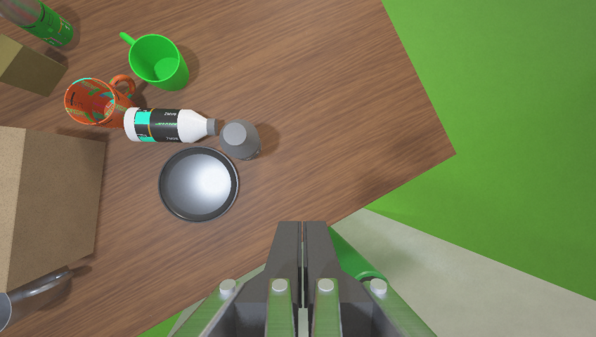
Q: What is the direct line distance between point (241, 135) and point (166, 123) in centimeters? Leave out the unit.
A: 16.1
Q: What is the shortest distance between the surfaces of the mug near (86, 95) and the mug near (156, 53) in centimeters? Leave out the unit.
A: 1.5
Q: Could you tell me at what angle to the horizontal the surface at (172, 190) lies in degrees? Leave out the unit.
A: 0
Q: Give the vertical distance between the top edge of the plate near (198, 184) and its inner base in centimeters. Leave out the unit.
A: 0.8
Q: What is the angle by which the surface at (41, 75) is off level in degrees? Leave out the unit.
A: 90
